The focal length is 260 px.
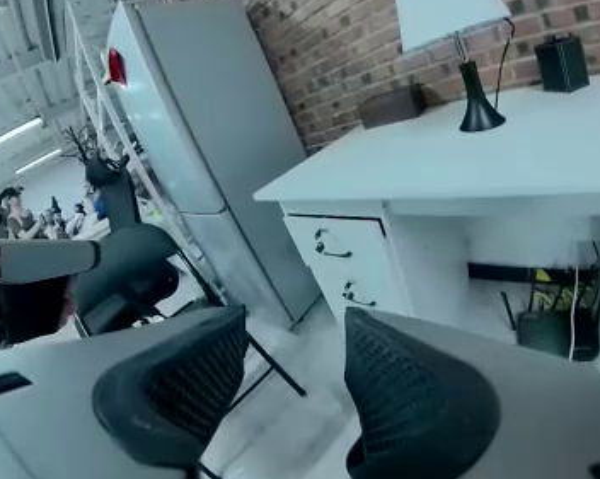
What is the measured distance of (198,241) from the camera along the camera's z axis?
1304mm

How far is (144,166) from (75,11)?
0.947 metres

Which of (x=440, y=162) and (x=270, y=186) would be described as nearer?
(x=440, y=162)

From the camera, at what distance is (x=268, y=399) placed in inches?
38.16

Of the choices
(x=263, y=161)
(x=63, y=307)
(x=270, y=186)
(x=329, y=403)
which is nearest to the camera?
(x=63, y=307)

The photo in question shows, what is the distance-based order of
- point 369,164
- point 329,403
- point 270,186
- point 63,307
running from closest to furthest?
1. point 63,307
2. point 369,164
3. point 270,186
4. point 329,403

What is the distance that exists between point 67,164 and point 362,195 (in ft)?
20.947

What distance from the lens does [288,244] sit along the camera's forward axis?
1.154 meters

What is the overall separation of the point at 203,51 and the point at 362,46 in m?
0.600

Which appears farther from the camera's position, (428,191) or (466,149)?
(466,149)

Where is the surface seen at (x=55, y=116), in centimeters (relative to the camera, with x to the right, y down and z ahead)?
(-409.0, -181.3, 292.9)

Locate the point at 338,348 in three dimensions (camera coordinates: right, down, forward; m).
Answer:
(0.157, 0.454, 1.063)

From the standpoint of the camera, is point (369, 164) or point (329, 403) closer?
point (369, 164)

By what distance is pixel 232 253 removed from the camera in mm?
1068

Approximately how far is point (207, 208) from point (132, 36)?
0.685m

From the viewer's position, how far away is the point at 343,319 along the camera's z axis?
2.920ft

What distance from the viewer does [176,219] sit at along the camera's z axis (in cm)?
132.7

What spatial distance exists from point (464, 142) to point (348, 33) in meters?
0.671

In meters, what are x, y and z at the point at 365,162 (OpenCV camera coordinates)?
(0.152, -0.171, 0.560)

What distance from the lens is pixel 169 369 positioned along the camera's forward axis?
0.070m

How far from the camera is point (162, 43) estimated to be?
0.652 metres

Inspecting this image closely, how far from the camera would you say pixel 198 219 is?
1094 mm

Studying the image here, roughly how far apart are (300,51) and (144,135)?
79.4 cm
